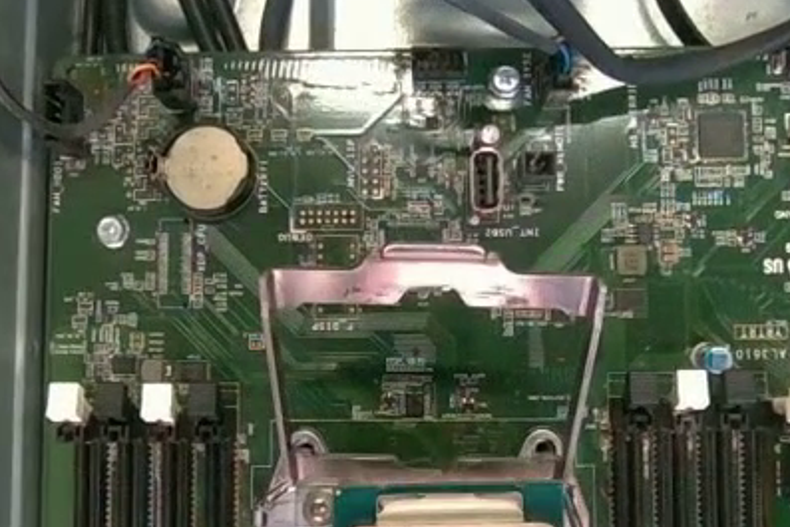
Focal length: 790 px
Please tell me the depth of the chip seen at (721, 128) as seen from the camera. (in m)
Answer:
~0.19 m
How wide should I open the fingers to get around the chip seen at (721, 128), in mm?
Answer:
~12 mm
